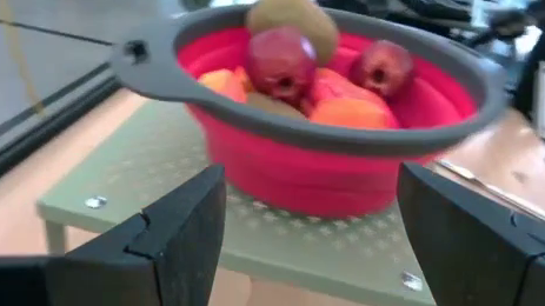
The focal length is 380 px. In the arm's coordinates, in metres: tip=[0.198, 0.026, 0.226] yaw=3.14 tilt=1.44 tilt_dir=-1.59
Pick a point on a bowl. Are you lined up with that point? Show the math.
Bowl: at (319, 146)
Spot straight below the gripper: below the image
Offset right in the image ≈ 0.011 m
Offset up in the image ≈ 0.044 m
Image right, in the arm's axes = (cos(yaw), sin(yaw)) = (cos(3.14), sin(3.14)) = (-1.000, 0.002)
Image up, in the arm's axes = (-sin(yaw), cos(yaw)) = (-0.002, -1.000)
Move = offset right × image right + offset up × image up = 0.011 × (-1.000, 0.002) + 0.044 × (-0.002, -1.000) = (-0.011, -0.044) m
Target = tip + move = (0.198, 0.026) + (-0.011, -0.044) = (0.187, -0.018) m
Distance to move = √((-0.011)² + (-0.044)²) = 0.045 m
Lined up (within 0.02 m)? 0.045 ≥ 0.02, so no
